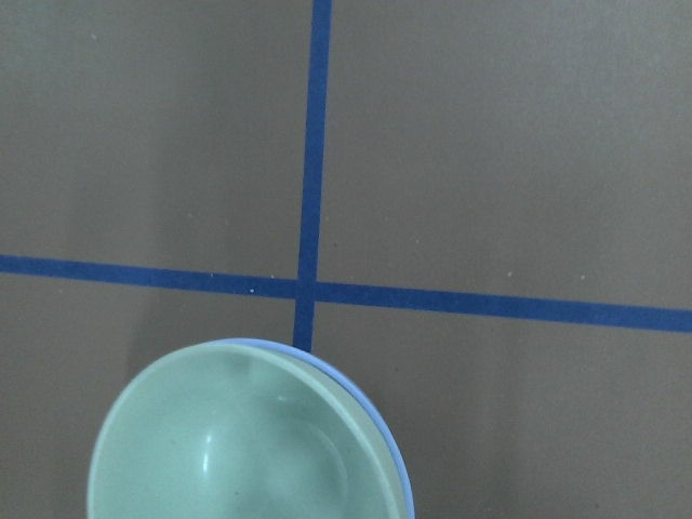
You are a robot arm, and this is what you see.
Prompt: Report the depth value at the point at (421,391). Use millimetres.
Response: Depth: 240 millimetres.

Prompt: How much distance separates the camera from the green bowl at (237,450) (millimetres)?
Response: About 239 millimetres from the camera.

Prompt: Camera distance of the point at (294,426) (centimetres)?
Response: 23.8 centimetres, roughly.

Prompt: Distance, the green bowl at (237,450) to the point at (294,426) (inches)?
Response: Somewhere around 1.2 inches.

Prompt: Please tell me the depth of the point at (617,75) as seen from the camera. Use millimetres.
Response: Approximately 231 millimetres.

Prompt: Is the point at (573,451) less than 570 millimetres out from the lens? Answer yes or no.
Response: Yes.

